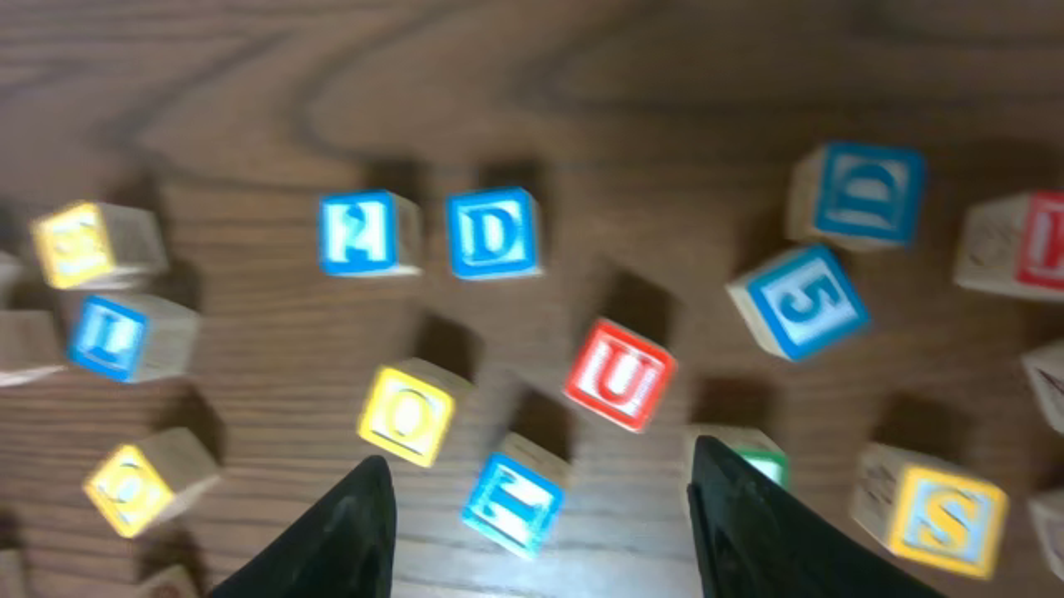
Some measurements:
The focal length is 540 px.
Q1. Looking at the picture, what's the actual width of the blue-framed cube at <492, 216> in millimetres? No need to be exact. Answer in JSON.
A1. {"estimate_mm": 33}

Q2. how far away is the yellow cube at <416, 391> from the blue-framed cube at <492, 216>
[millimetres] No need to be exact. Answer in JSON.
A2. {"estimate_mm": 71}

